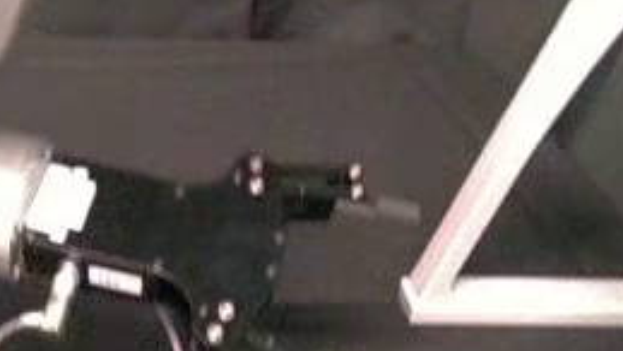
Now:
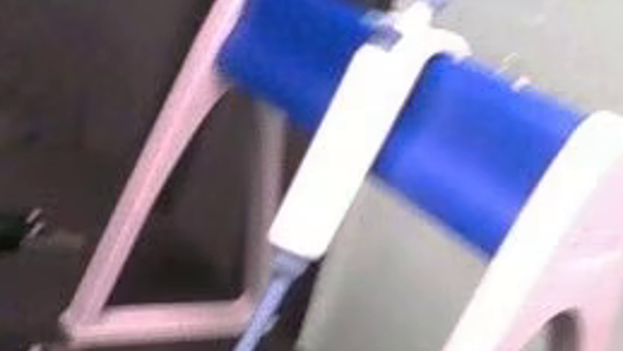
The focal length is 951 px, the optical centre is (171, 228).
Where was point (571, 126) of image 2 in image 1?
out of view
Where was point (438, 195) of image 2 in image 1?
out of view
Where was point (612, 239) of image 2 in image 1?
out of view
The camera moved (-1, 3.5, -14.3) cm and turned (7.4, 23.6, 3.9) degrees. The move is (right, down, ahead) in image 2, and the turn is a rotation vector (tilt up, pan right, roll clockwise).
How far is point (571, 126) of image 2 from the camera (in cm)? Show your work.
Same point in image 1: out of view, so can't triangulate
Depth by eye ≈ 38.3 cm
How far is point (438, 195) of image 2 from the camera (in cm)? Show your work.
Same point in image 1: out of view, so can't triangulate
Depth by eye ≈ 42.8 cm
